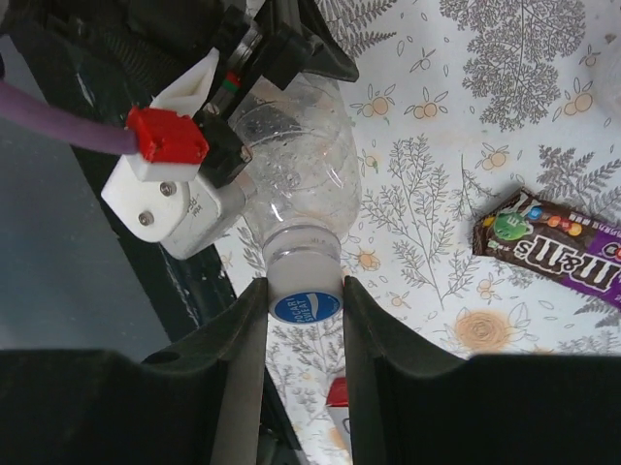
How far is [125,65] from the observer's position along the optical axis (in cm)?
16.4

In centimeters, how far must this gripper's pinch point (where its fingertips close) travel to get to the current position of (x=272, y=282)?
1.7

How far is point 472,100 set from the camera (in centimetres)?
26.6

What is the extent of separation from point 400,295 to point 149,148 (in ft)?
0.936

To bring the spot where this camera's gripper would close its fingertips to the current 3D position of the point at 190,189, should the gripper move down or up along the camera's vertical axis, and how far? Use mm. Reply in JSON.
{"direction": "up", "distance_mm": 36}

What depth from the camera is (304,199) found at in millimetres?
163

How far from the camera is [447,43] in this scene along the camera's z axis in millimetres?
257

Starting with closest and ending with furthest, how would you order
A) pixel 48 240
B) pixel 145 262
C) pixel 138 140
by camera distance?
pixel 138 140
pixel 145 262
pixel 48 240

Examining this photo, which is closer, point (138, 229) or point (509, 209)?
point (138, 229)

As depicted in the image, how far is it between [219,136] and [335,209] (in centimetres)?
6.2

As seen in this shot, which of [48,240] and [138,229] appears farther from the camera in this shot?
[48,240]

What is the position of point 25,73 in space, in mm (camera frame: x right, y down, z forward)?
(-289, -166, 382)

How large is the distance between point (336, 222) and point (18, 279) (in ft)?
1.863

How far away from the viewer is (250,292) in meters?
0.124

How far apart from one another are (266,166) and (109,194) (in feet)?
0.211

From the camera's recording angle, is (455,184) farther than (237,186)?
Yes

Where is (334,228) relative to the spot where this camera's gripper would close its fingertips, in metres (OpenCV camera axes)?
(0.011, -0.023, 0.015)

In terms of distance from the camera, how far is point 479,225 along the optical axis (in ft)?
0.942

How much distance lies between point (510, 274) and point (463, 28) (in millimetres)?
189

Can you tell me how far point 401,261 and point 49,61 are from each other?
385mm

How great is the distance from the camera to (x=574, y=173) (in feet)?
0.867

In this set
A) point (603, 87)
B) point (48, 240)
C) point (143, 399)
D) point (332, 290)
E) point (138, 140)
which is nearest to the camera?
point (143, 399)

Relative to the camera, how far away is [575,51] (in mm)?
237

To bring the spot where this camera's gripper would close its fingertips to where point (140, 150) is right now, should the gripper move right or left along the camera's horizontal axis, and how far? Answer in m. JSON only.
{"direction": "left", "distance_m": 0.046}

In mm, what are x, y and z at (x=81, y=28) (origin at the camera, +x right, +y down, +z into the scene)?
(-93, -84, 153)

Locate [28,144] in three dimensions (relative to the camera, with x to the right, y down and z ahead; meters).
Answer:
(-0.315, -0.103, 0.421)

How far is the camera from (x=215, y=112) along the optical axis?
132mm
